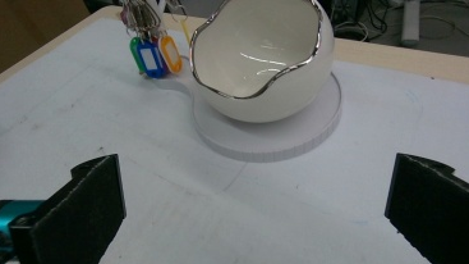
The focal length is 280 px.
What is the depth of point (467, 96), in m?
0.278
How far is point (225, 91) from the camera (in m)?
0.305
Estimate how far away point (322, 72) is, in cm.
23.4
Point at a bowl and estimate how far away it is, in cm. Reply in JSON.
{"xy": [261, 51], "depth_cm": 30.6}
